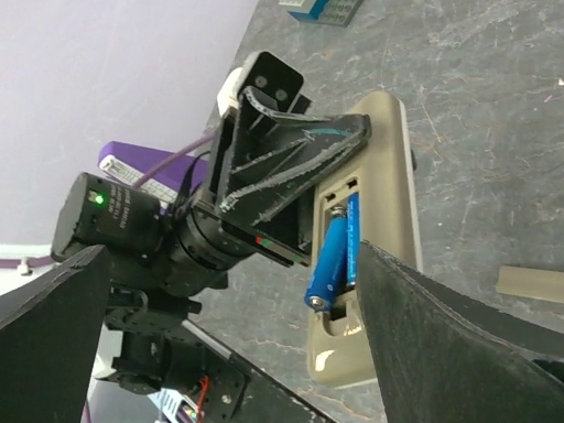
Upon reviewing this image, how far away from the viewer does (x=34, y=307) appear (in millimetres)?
90

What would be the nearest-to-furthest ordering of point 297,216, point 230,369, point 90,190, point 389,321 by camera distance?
point 389,321 → point 297,216 → point 90,190 → point 230,369

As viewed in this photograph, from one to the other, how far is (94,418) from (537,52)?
2.708 ft

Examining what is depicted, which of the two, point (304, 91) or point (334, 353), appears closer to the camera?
point (334, 353)

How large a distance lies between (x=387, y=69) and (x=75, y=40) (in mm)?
507

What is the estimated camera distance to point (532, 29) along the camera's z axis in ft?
1.607

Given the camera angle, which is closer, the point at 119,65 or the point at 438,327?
the point at 438,327

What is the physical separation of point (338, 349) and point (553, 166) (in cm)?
34.5

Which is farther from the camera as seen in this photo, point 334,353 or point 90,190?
point 90,190

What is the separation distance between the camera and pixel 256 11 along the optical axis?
90.0 cm

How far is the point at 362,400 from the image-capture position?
47.2cm

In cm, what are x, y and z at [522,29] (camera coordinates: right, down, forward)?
(24.1, -18.4, 49.7)

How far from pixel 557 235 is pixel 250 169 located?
0.292 metres

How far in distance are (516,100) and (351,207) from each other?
13.88 inches

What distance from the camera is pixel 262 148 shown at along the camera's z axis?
271 mm

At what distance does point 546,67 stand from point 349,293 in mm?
399

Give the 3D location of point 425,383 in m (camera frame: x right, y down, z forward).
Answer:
(0.028, 0.034, 0.098)

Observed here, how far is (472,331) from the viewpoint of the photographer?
84 mm

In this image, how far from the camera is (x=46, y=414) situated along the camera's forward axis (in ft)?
0.316

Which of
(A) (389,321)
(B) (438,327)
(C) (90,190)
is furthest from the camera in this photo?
(C) (90,190)

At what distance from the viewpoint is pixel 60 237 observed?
0.297 metres

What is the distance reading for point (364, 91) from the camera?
62.1cm

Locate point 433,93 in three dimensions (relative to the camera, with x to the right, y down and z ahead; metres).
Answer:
(0.167, -0.132, 0.545)
